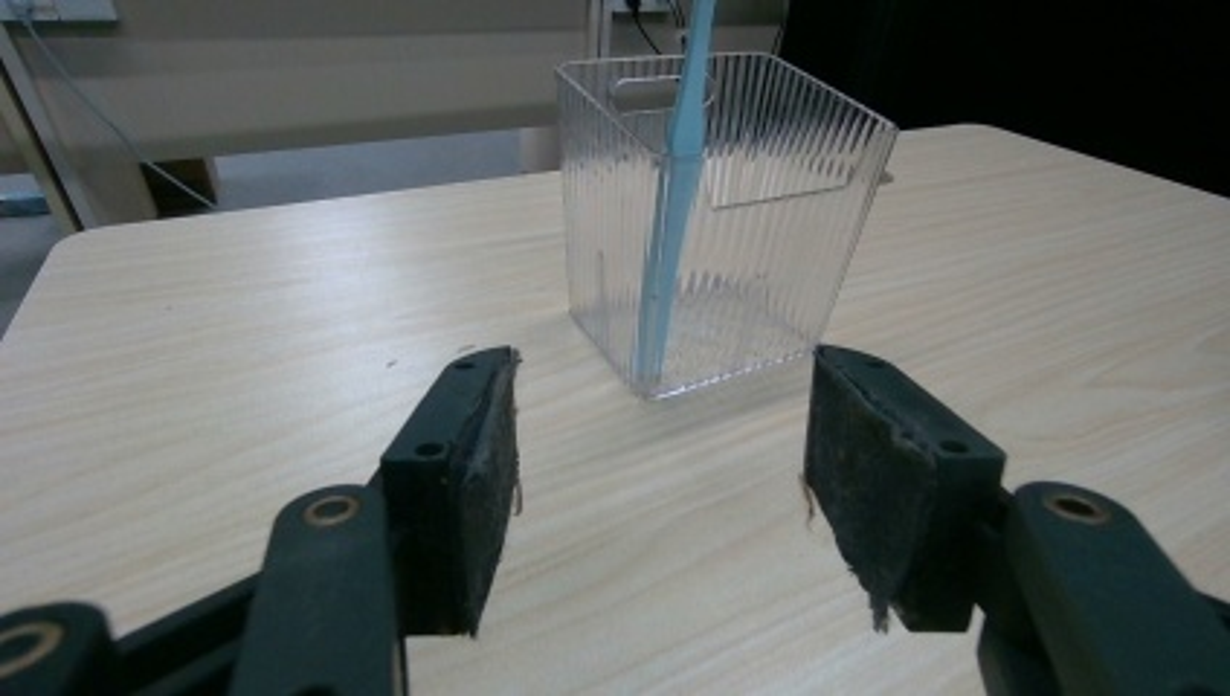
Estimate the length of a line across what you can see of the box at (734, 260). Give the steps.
Actual span ~ 14.5 cm
Endpoints: (723, 56), (741, 371)
Apparent span = sqrt((741 - 723)**2 + (371 - 56)**2) = 316 px
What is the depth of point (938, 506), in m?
0.071
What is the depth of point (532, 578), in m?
0.192
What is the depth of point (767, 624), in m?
0.184
